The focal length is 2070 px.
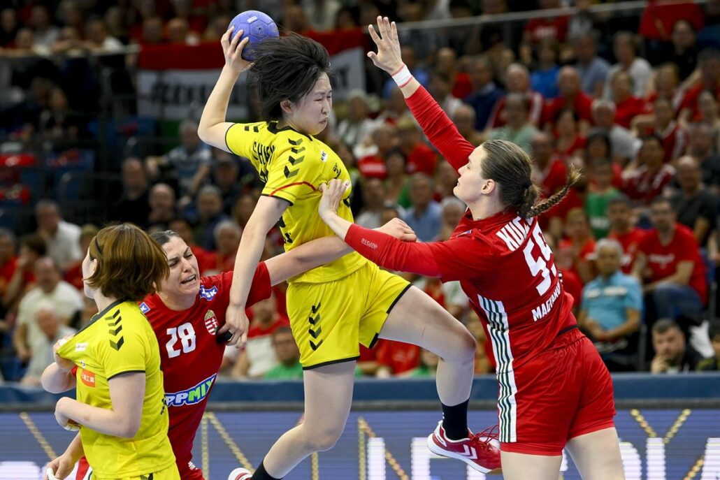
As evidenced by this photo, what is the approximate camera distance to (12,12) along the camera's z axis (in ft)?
93.6

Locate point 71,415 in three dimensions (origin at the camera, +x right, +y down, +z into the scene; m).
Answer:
(-0.99, 0.60, 7.09)

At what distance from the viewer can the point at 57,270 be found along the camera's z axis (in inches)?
760

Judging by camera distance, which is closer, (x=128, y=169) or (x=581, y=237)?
(x=581, y=237)

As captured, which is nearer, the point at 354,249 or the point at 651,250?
the point at 354,249

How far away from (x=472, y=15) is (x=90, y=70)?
4.69m

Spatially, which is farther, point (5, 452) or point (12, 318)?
point (12, 318)

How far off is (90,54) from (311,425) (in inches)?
667

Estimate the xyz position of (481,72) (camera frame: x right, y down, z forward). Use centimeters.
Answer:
(126, -174, 2147)

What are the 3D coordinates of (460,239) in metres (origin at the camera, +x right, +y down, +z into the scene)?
(0.39, 0.00, 7.99)

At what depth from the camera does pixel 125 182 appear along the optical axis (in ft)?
72.3

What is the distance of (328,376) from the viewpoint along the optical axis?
8.74m

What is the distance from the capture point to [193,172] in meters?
22.4

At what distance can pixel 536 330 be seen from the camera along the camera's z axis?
26.8 feet

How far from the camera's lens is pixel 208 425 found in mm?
11609

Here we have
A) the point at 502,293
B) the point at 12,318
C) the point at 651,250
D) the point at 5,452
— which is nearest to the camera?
the point at 502,293

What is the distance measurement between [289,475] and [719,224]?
6473mm

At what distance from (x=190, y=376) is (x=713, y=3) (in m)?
13.5

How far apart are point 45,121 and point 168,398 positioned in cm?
1650

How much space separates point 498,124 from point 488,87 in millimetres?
866

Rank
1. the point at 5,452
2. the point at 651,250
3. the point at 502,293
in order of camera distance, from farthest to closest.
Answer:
1. the point at 651,250
2. the point at 5,452
3. the point at 502,293

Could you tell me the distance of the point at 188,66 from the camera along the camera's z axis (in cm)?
2394

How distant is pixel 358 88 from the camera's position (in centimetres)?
2306
